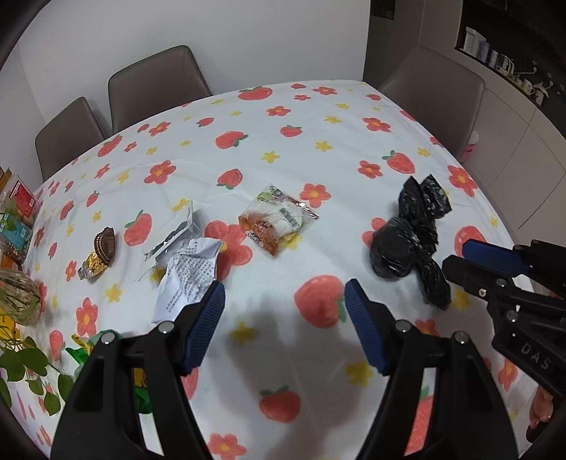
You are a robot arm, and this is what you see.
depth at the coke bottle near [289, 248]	not in the image
